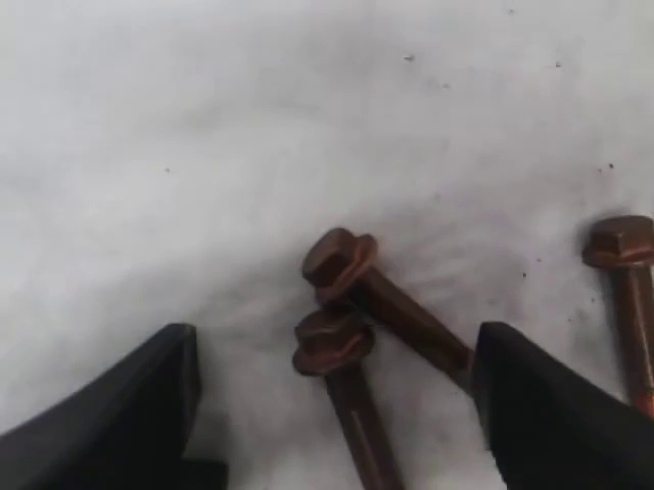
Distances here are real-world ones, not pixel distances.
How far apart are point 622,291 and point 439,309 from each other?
0.05m

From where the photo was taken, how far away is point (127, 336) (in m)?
0.13

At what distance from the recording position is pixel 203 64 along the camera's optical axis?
0.410 feet

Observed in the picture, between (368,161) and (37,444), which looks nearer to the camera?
(37,444)

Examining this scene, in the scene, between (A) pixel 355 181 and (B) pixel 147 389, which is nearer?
(B) pixel 147 389

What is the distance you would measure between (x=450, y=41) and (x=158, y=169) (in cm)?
8.2

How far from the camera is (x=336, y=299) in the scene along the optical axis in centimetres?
12.5

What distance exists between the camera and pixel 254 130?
0.13m

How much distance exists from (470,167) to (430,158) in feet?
0.04

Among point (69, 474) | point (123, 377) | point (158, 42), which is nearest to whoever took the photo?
point (69, 474)

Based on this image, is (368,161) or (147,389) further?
(368,161)

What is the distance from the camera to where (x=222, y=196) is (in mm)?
128

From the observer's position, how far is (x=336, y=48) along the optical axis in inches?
5.09

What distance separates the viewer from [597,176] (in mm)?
141

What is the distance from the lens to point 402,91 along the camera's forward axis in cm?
13.2

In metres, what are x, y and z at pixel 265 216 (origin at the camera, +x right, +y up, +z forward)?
(-0.016, 0.002, 0.129)

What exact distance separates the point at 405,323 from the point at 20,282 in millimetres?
94

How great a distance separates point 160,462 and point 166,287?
0.04 meters

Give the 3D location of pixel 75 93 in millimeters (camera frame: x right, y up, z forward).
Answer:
(-60, 31, 122)

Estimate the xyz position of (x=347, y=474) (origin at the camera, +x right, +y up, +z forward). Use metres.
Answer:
(0.005, -0.067, 0.136)

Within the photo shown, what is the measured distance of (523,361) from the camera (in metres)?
0.09

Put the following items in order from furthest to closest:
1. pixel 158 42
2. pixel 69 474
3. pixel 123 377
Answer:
1. pixel 158 42
2. pixel 123 377
3. pixel 69 474

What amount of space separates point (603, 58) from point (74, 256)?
0.15 m
